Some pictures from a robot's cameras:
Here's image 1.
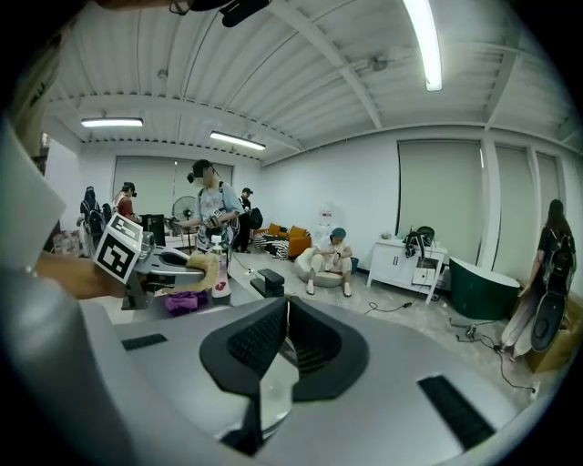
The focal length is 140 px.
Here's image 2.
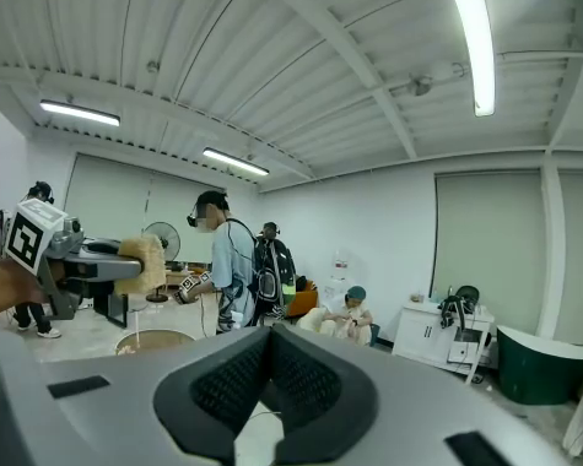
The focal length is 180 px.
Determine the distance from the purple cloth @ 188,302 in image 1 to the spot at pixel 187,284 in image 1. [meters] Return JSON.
{"value_m": 0.35}
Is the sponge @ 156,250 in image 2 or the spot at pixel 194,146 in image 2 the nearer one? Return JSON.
{"value": "sponge @ 156,250 in image 2"}
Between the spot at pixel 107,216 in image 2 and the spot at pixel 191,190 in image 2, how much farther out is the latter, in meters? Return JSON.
{"value_m": 1.25}
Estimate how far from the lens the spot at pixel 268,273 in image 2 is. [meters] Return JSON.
{"value_m": 1.06}
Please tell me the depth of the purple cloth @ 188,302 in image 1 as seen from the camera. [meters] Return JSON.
{"value_m": 0.42}
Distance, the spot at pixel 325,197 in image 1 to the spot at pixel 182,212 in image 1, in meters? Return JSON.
{"value_m": 3.41}
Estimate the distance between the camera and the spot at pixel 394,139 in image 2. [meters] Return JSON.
{"value_m": 2.32}
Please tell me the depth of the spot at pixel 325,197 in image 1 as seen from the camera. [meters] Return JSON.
{"value_m": 3.06}
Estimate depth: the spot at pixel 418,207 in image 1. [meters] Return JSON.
{"value_m": 1.84}
